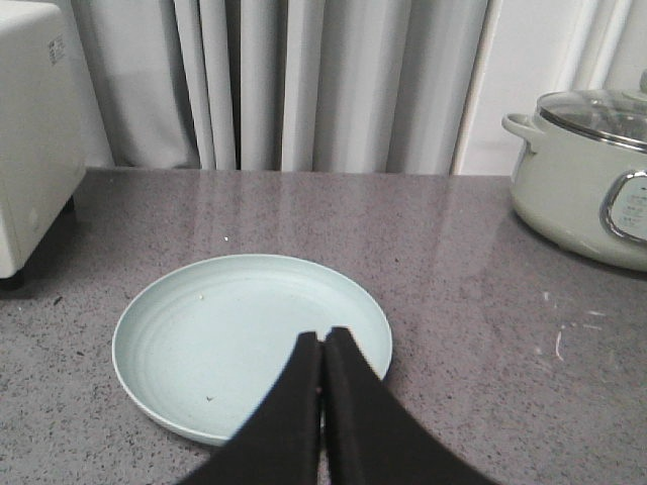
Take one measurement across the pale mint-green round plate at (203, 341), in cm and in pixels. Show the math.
True span ≈ 19.7 cm
Opposite edges: (124, 387), (362, 289)
Apparent span = √((362 − 124)² + (387 − 289)²) = 257 px
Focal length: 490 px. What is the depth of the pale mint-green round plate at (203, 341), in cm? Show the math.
Depth = focal length × true span ÷ apparent span = 490 × 19.7 ÷ 257 = 37.6 cm
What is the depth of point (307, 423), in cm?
7.5
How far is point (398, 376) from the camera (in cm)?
37.6
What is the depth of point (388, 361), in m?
0.35
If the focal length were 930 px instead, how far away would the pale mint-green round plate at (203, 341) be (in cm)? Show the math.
Depth = focal length × true span ÷ apparent span = 930 × 19.7 ÷ 257 = 71.3 cm
